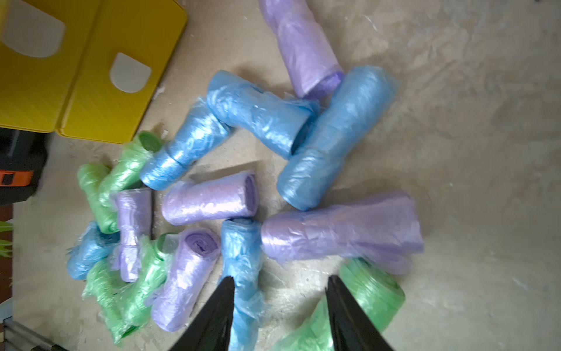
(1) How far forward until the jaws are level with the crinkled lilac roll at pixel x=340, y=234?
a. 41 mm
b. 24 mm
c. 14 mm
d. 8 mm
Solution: a
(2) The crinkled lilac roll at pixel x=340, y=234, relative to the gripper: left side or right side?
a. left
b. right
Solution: b
